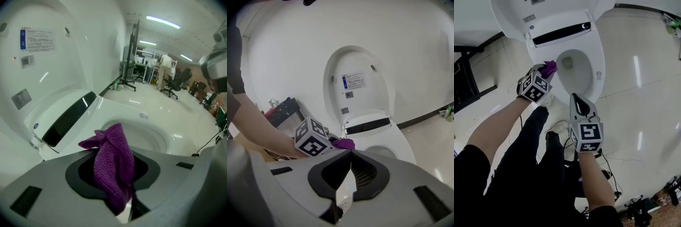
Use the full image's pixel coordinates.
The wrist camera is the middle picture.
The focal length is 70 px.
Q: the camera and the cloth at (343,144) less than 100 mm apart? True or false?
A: False
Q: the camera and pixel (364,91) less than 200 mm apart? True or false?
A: False
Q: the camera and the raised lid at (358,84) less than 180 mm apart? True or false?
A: False
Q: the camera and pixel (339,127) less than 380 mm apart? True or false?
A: False
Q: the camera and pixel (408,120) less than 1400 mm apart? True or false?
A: True
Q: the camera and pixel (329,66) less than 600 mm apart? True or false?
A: True
